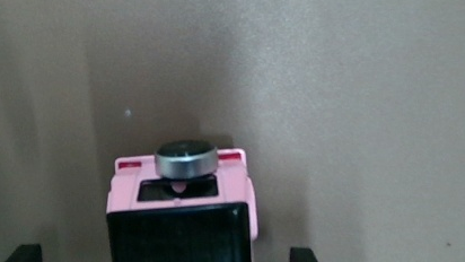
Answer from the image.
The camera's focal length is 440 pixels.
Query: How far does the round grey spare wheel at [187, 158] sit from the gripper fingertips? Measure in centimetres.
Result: 4.7 centimetres
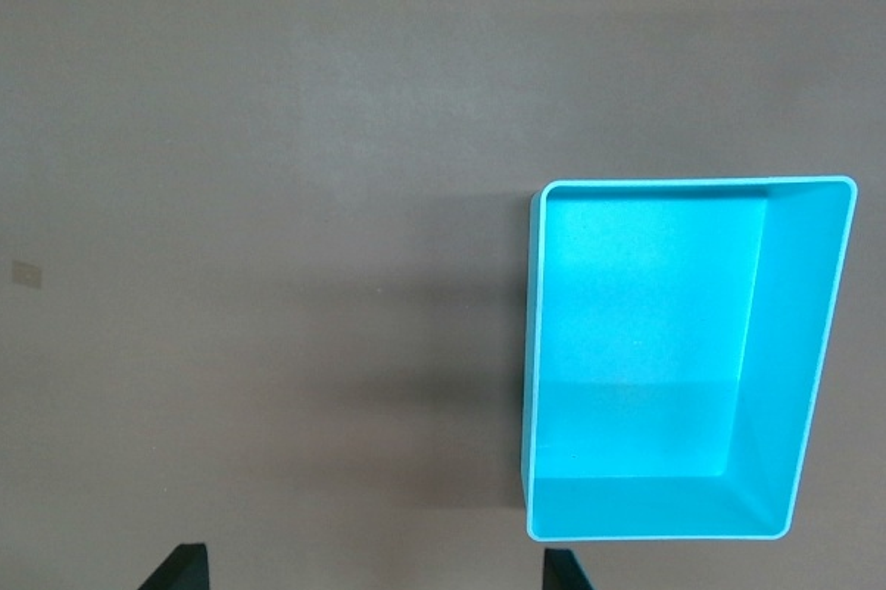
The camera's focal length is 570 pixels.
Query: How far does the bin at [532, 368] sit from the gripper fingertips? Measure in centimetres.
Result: 35.4 centimetres
